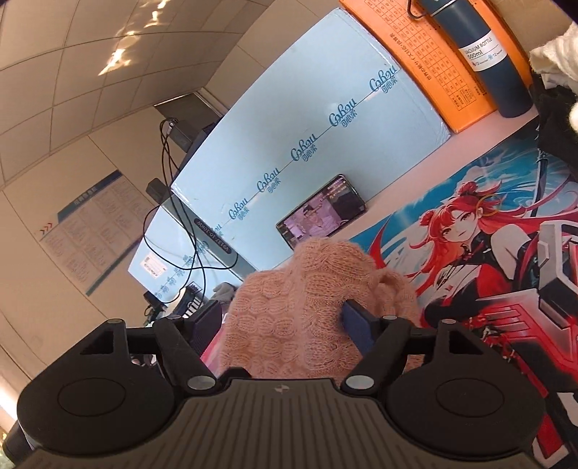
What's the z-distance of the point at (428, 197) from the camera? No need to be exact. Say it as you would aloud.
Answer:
Three hundred four millimetres
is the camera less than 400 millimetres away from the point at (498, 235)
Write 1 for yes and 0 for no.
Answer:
1
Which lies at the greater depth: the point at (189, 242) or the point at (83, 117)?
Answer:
The point at (83, 117)
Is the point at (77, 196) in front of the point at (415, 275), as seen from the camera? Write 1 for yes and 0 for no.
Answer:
0
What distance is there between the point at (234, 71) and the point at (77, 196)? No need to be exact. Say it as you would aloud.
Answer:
Three thousand one hundred eighteen millimetres
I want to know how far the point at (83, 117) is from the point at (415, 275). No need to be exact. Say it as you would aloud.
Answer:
Three thousand one hundred thirty-five millimetres
